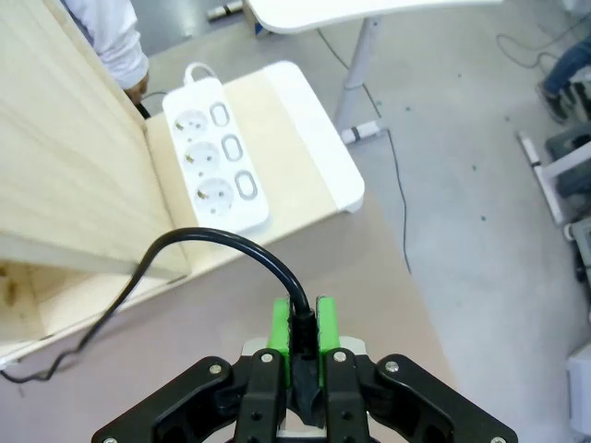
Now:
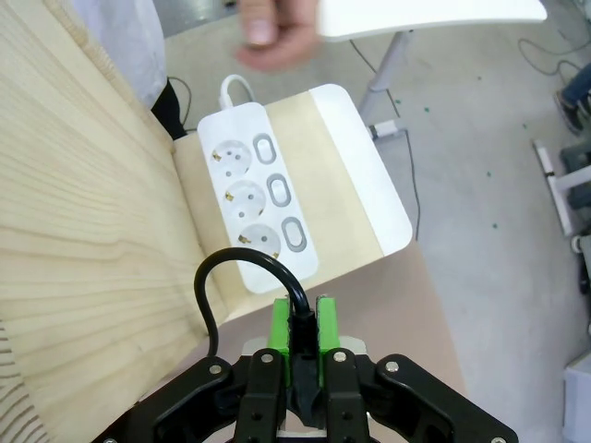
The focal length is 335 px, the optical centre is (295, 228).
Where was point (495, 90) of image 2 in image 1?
[475, 86]
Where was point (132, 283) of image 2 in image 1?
[81, 183]
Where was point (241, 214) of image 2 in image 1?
[200, 174]
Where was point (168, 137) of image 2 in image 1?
[140, 116]
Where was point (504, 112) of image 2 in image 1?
[486, 106]
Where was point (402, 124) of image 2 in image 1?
[383, 124]
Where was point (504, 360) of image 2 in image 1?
[503, 352]
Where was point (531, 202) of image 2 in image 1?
[519, 193]
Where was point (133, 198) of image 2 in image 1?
[95, 136]
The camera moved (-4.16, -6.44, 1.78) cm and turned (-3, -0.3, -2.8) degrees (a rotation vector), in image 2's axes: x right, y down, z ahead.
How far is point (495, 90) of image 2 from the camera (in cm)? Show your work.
In image 1: (475, 86)
Lens distortion: too large to triangulate
Depth by eye ≈ 147.1 cm
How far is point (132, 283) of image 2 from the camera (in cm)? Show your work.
In image 1: (81, 183)
Lens distortion: too large to triangulate
Depth by eye ≈ 13.9 cm
